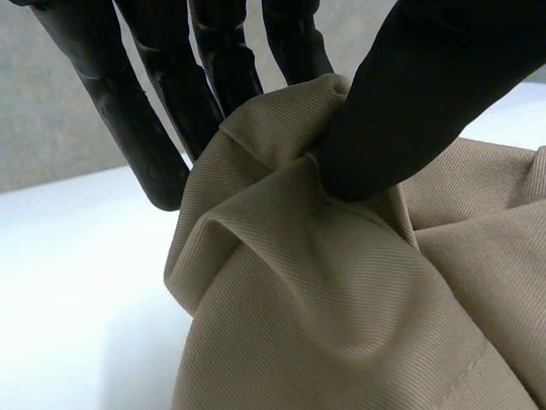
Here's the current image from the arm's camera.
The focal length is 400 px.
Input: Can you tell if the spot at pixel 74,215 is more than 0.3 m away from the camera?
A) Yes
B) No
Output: A)
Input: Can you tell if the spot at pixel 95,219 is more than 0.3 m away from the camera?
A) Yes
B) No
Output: A)
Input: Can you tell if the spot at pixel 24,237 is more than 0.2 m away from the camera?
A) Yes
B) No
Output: A)
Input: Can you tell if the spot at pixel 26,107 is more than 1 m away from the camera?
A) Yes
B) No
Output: B)
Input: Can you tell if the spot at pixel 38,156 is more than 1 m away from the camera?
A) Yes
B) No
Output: B)
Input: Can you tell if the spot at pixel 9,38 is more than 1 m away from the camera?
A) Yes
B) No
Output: B)
